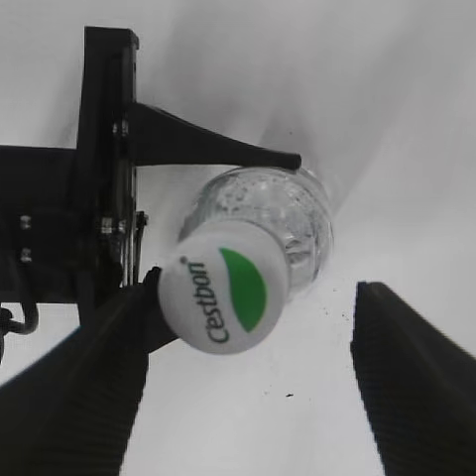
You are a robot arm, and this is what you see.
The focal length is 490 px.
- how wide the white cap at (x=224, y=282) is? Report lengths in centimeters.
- ~2.9 cm
